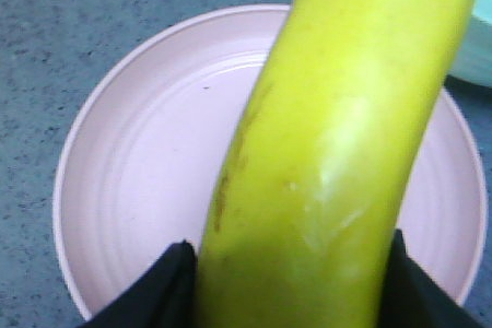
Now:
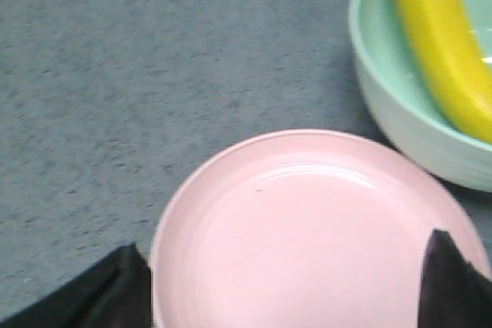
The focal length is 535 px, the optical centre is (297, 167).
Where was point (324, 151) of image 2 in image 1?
hidden
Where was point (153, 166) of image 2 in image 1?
[65, 54]
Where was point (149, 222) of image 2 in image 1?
[60, 130]
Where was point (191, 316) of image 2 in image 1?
[121, 250]
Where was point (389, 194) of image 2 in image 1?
hidden
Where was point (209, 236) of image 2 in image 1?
[141, 148]
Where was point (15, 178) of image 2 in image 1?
out of view
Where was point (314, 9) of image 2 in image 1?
out of view
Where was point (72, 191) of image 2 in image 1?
out of view
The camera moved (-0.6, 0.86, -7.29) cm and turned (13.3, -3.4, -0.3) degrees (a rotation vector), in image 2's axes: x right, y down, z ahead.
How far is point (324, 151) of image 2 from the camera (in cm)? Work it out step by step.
Same point in image 1: hidden, so can't triangulate
Depth ≈ 37.0 cm
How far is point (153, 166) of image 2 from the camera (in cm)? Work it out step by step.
Same point in image 1: (65, 54)
Lens distortion: small
Corrected for the turn = (65, 54) rotated by (-13.3, 3.4, 0.3) degrees = (107, 180)
Disparity in x = 107 - 153 = -46 px
Pixels from centre = 107 - 297 = -190 px
Depth = (focal length * move right - pixels from centre * move ahead) / disparity = (535 * (-0.6) - (-190) * (-7.29)) / (-46) = (-321 - 1385.1) / (-46) = -1706.1 / (-46) = 37.1 cm
